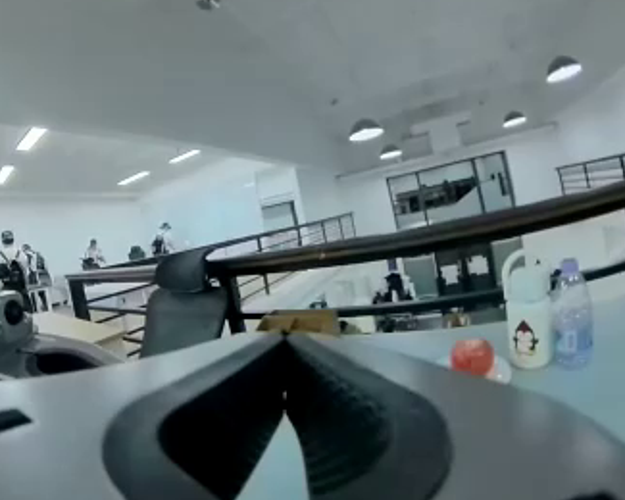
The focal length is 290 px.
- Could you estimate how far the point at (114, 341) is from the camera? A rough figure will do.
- About 120 centimetres
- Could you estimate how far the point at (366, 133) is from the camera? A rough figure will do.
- About 391 centimetres
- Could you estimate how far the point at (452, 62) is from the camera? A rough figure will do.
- About 423 centimetres
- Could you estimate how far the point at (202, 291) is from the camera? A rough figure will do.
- About 98 centimetres
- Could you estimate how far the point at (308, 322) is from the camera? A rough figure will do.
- About 75 centimetres
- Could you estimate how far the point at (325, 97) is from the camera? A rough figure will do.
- About 467 centimetres
